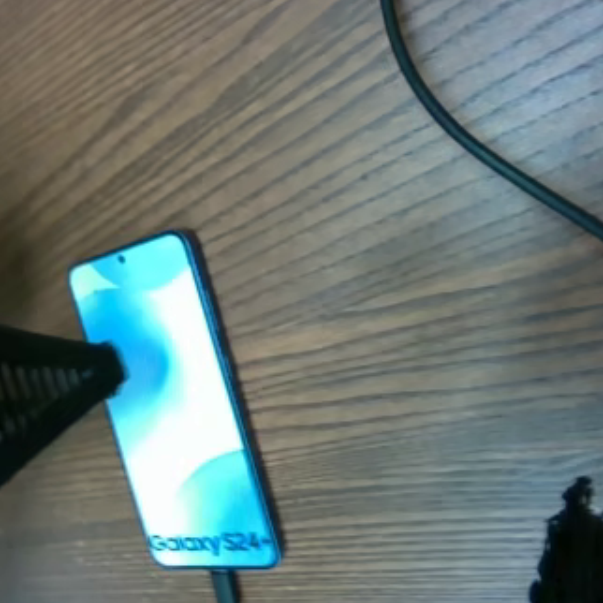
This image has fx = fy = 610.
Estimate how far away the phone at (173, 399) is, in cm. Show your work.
Physical size ≈ 15.8 cm
Opposite edges: (128, 245), (223, 568)
Size in pixels = √((223 − 128)² + (568 − 245)²) = 337 px
Distance = focal length × physical size / size in pixels = 610 × 15.8 / 337 = 28.6 cm
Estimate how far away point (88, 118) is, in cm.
28.4
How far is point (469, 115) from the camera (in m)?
0.21
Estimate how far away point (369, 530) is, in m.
0.26
